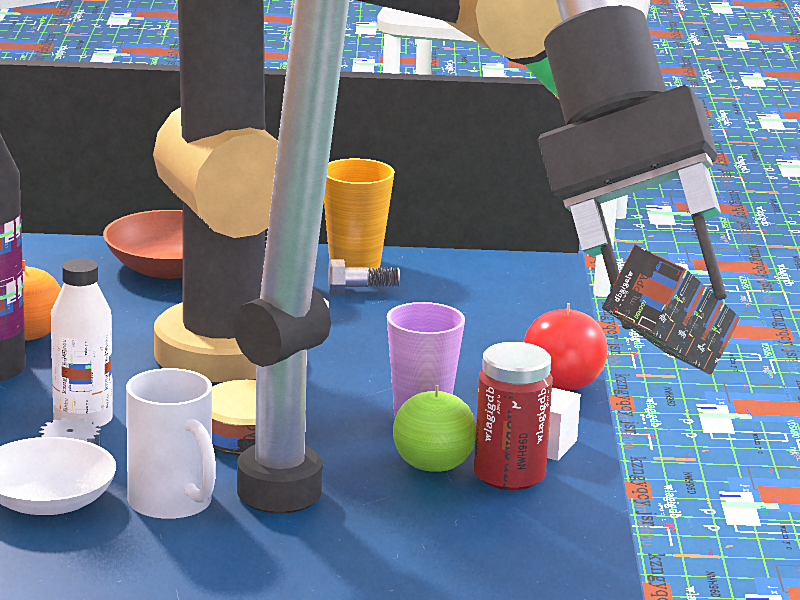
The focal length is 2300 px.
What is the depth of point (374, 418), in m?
2.03
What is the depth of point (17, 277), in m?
2.05
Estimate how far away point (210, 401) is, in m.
1.84
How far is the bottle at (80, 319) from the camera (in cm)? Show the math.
Physical span ≈ 13.8 cm
Endpoints: (80, 259), (82, 417)
Span in pixels = √((82 − 80)² + (417 − 259)²) = 158 px
Distance = focal length × physical span ÷ span in pixels = 2300 × 13.8 ÷ 158 = 200.9 cm
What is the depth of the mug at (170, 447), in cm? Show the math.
Physical span ≈ 12.1 cm
Endpoints: (170, 368), (171, 517)
Span in pixels = √((171 − 170)² + (517 − 368)²) = 149 px
Distance = focal length × physical span ÷ span in pixels = 2300 × 12.1 ÷ 149 = 186.8 cm
